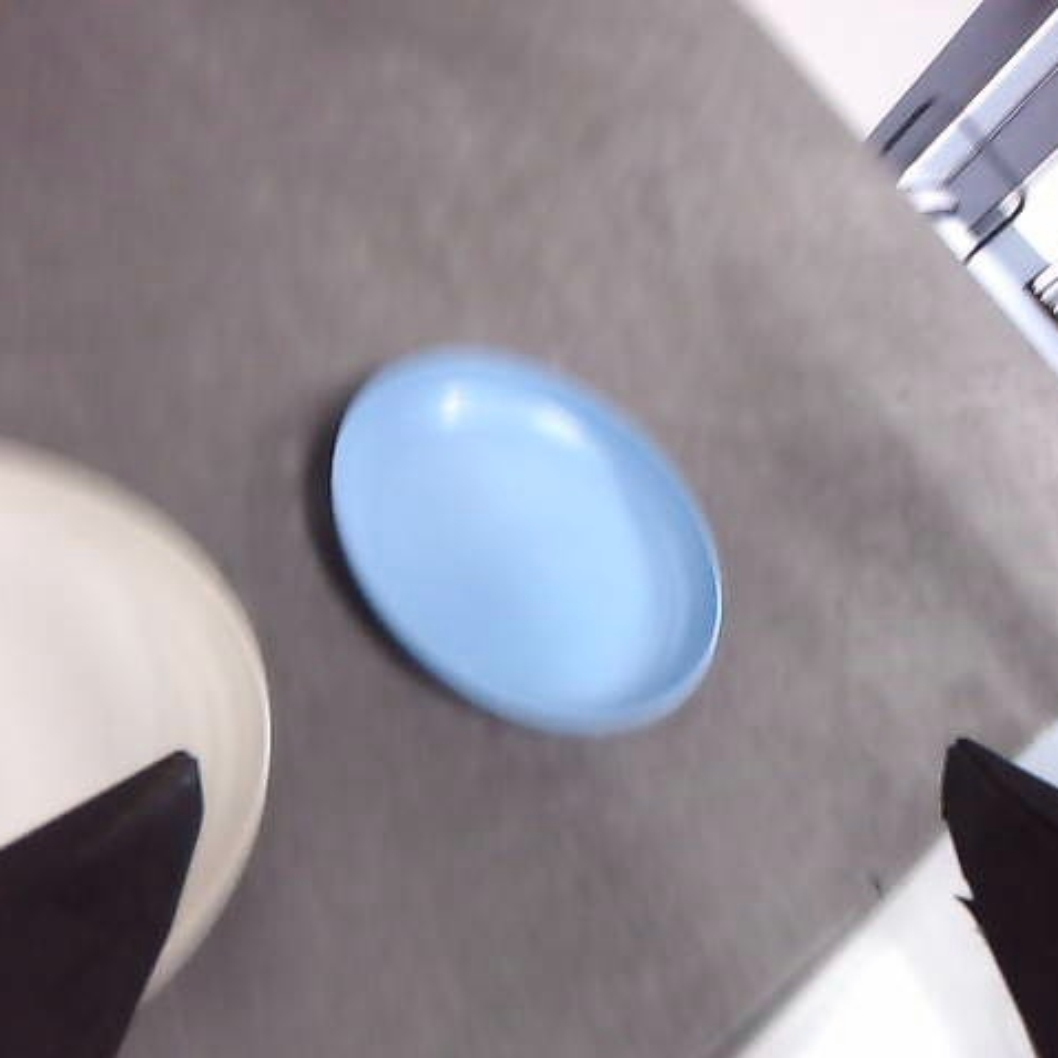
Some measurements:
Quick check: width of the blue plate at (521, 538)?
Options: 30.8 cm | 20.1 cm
20.1 cm
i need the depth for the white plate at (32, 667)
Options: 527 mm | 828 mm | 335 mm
335 mm
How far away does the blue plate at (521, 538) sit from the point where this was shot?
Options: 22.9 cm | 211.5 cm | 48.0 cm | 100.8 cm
48.0 cm
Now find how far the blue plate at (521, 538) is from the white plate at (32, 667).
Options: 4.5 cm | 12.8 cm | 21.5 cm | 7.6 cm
21.5 cm
